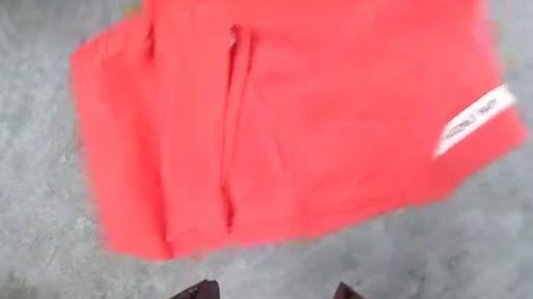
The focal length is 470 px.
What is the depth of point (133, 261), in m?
0.247
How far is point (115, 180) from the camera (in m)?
0.232
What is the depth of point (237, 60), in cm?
22.9
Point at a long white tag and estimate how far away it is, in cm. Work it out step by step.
Location: (474, 121)
Endpoints: (438, 141), (509, 92)
Apparent size = √((509 - 438)² + (141 - 92)²) = 86 px
Actual size ≈ 3.9 cm
Distance = focal length × actual size / apparent size = 470 × 3.9 / 86 = 21.3 cm
